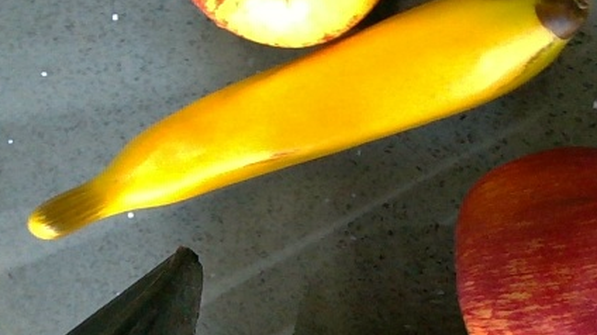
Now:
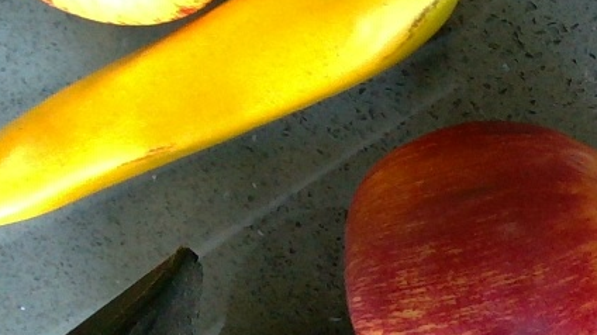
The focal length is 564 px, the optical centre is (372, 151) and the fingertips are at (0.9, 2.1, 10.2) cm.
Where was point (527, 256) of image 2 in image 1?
out of view
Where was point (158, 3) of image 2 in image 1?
[312, 30]
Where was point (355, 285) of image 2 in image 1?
[468, 271]
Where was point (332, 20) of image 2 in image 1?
[460, 53]
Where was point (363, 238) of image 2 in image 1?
[479, 233]
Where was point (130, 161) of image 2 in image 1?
[255, 162]
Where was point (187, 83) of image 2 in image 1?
[319, 99]
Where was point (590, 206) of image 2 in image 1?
out of view
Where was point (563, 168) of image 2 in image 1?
out of view
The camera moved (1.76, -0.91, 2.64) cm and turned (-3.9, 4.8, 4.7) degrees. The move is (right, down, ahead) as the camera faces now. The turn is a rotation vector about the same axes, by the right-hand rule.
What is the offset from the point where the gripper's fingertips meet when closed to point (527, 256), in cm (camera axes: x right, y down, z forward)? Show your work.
In image 1: out of view, so can't triangulate
Depth ≈ 10.3 cm
Right of the camera = (x - centre x) · depth / focal length = (527 - 372) · 10.3 / 564 = 2.8 cm
Down from the camera = (y - centre y) · depth / focal length = (256 - 151) · 10.3 / 564 = 1.9 cm
From the fingertips = (right, down, depth) - fingertips = (2.8, 1.9, 10.3) - (0.9, 2.1, 10.2) = (1.9, -0.2, 0.1) cm
If I closed now, would that point be between the fingertips? yes
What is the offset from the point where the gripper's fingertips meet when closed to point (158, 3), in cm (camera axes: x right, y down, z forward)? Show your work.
In image 1: (312, 30)
Lens distortion: small
Without the rotation = (312, 30) rotated by (3.9, -4.8, -4.7) degrees = (251, -5)
Disparity in x = 251 - 158 = 93 px
Pixels from centre = 251 - 372 = -121 px
Depth = (focal length · move right - pixels from centre · move ahead) / disparity = (564 · 1.76 - (-121) · 2.64) / 93 = (992.64 - (-319.44)) / 93 = 1312.08 / 93 = 14.1 cm
Right of the camera = (x - centre x) · depth / focal length = (158 - 372) · 14.1 / 564 = -5.4 cm
Down from the camera = (y - centre y) · depth / focal length = (3 - 151) · 14.1 / 564 = -3.7 cm
From the fingertips = (right, down, depth) - fingertips = (-5.4, -3.7, 14.1) - (0.9, 2.1, 10.2) = (-6.3, -5.8, 3.9) cm
If I closed now, would that point be between the fingertips? no
